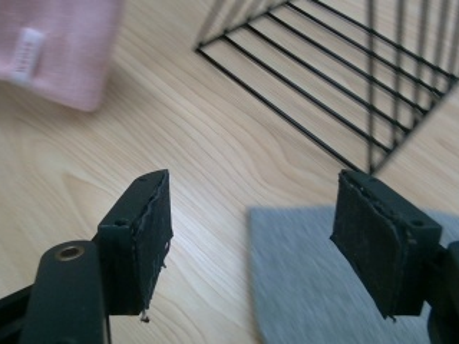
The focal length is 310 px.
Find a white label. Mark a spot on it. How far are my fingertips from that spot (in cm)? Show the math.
Where the fingertips would meet: at (252, 190), depth ~ 11.2 cm
White label: at (27, 49), depth ~ 20.5 cm
Ahead = object depth - fingertip depth = 20.5 - 11.2 = 9.3 cm
Right of the fingertips ~ -14.1 cm
Down from the fingertips ~ -8.8 cm
Straight-line distance = sqrt(ahead**2 + right**2 + down**2) = sqrt(9.3**2 + (-14.1)**2 + (-8.8)**2) = 19.0 cm
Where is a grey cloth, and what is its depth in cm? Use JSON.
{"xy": [313, 303], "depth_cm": 17.5}
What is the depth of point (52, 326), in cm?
4.9
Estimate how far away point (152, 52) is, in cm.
28.7
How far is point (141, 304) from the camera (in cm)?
7.4
